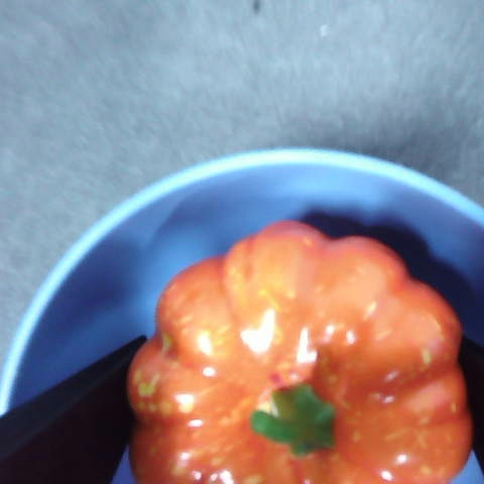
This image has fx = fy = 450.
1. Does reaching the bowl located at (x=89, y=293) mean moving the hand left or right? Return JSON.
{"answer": "left"}
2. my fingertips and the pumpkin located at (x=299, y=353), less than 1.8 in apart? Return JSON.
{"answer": true}
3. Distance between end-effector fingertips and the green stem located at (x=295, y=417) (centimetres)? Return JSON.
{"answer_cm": 3.5}
